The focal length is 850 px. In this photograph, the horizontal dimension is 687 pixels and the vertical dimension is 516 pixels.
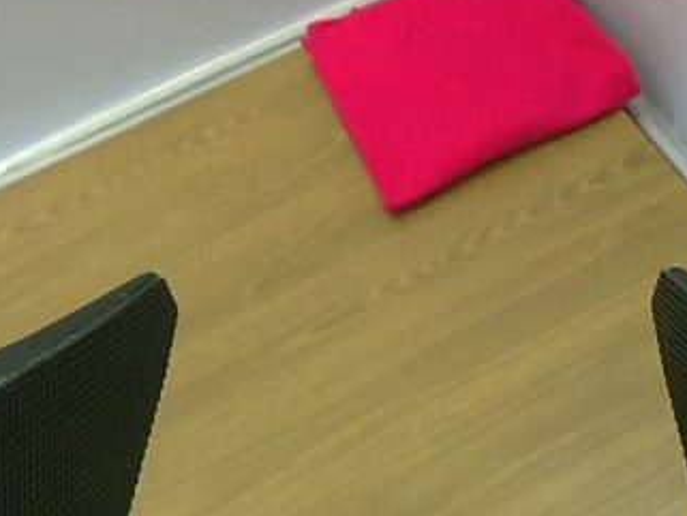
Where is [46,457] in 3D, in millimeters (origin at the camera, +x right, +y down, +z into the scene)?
(-36, 24, 111)

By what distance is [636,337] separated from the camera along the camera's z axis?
20.31 inches

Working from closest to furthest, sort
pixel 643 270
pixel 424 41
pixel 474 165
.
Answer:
pixel 643 270 < pixel 474 165 < pixel 424 41

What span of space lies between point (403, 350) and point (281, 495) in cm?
11.7

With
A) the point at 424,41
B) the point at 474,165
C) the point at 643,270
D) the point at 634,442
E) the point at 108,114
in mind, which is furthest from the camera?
the point at 108,114

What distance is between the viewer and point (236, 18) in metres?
0.799

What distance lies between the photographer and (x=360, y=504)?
1.696 feet

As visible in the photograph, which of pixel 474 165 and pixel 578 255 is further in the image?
pixel 474 165

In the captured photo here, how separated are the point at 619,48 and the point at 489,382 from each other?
31.0 centimetres

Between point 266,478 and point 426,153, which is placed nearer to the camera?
point 266,478

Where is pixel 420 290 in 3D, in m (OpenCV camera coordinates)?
(0.054, 0.022, 0.588)

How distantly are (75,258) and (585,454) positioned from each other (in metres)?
0.437

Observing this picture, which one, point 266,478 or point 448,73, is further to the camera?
point 448,73

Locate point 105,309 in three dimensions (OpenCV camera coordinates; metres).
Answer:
(-0.035, 0.007, 0.132)

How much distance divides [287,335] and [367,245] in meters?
0.086

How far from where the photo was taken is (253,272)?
0.645m

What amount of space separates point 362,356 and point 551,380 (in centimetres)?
12.7

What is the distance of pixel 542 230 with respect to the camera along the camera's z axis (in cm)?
58.3

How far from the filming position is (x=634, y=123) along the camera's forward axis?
0.610 meters

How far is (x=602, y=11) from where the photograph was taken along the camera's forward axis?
66.8 cm

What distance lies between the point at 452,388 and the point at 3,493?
45.3 centimetres

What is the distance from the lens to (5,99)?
78.7 cm

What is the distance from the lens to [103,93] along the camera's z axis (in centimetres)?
81.3
